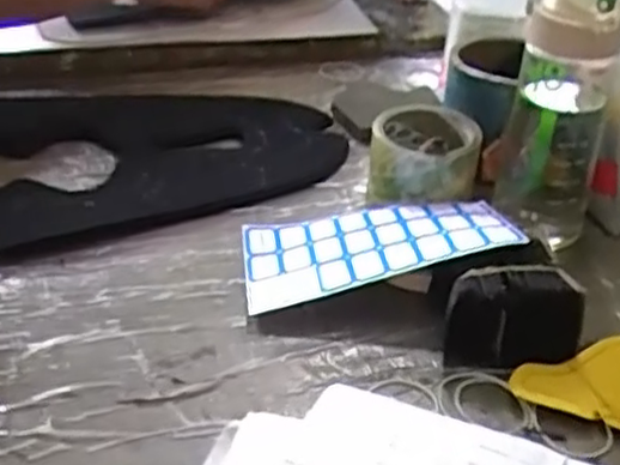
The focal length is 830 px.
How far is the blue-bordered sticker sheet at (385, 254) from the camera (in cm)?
62.9
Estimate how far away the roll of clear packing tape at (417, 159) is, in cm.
72.6
